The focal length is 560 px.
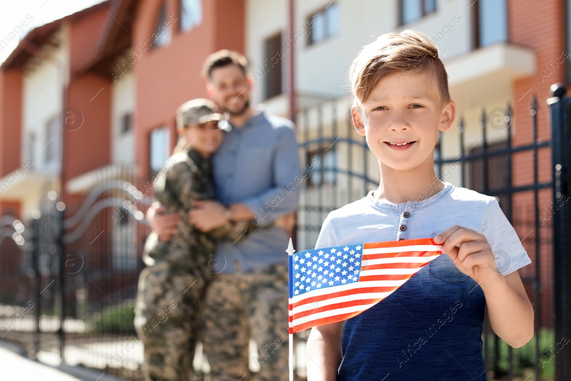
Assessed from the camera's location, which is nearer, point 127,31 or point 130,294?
point 130,294

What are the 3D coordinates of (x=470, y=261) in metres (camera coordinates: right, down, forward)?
(0.44, 0.17, 1.35)

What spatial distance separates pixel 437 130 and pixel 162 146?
1508 cm

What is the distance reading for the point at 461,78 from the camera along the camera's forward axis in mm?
8656

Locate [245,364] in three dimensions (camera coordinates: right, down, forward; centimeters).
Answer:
(-24, 105, 339)

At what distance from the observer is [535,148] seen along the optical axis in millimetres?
3359

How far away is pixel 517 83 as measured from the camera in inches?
357

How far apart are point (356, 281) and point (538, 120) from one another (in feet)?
24.7

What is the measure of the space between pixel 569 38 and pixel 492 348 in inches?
206

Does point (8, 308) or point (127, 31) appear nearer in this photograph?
point (8, 308)

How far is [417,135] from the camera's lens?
1.56 meters

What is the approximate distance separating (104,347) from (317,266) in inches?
277

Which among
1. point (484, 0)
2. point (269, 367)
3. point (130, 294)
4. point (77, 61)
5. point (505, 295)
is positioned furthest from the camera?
point (77, 61)

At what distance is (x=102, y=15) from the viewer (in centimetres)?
2081

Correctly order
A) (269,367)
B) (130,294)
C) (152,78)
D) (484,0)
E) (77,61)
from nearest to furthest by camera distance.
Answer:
(269,367)
(130,294)
(484,0)
(152,78)
(77,61)

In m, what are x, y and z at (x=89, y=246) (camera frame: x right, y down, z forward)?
(-2.57, 0.73, 7.37)

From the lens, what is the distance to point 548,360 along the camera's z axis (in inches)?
213

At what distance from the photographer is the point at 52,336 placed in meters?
8.41

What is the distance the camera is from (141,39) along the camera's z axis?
53.8 feet

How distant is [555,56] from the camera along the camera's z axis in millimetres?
8539

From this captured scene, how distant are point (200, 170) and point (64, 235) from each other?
484 cm

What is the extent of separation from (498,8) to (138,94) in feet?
35.5

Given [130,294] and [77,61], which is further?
[77,61]
